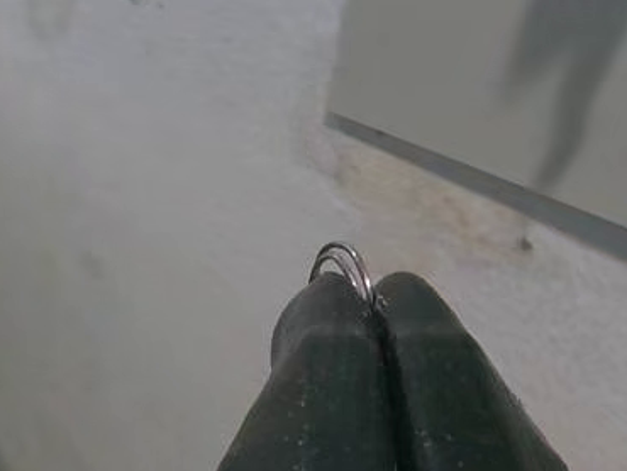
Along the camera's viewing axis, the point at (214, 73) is 32 centimeters out.
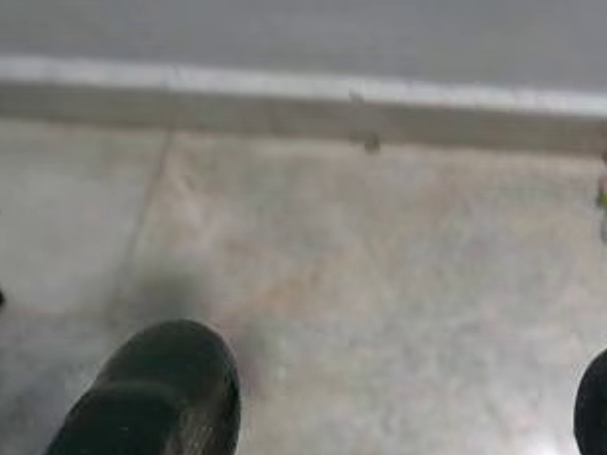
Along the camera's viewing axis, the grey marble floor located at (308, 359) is 66 centimeters out.
